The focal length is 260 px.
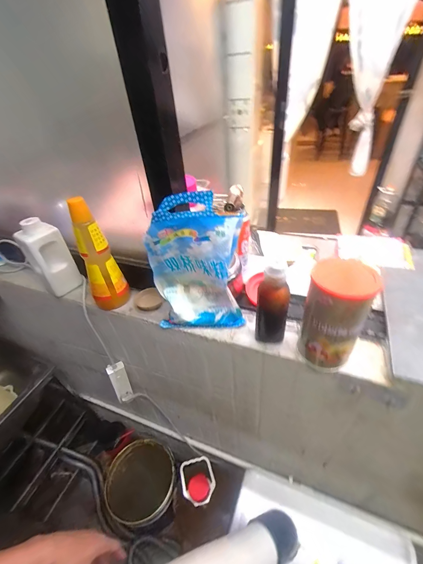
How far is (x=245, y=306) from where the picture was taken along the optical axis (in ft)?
2.085

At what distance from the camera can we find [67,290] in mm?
738

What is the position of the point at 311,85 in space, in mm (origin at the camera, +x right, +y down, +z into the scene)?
(787, -1552, 2067)

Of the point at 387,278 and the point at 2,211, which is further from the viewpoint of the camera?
the point at 2,211

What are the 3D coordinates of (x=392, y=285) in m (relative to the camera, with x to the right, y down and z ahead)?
(0.413, 0.008, 0.597)

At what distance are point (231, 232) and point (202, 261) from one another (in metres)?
0.084

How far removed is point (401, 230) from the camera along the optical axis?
86.33 inches

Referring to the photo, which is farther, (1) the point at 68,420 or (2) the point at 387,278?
(1) the point at 68,420

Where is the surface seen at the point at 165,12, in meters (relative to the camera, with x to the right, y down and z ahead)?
(-0.187, -1.085, 1.055)

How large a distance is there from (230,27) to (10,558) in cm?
283.2

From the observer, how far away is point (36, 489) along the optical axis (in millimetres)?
1422

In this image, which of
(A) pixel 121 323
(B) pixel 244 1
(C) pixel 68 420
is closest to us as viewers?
(A) pixel 121 323

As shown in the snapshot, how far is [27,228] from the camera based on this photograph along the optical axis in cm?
63.8

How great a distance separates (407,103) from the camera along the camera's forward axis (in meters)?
1.956

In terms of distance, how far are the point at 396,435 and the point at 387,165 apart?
2359mm

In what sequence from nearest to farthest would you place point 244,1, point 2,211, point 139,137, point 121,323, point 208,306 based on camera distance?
point 139,137
point 208,306
point 121,323
point 2,211
point 244,1

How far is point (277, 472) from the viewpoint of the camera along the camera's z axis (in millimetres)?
947

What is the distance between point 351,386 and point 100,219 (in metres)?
1.118

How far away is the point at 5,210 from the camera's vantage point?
0.979 metres

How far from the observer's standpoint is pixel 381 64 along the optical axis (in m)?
1.955

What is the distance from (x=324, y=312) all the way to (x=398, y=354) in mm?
193

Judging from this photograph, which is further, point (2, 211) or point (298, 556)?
point (2, 211)

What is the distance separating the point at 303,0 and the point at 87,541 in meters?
2.938
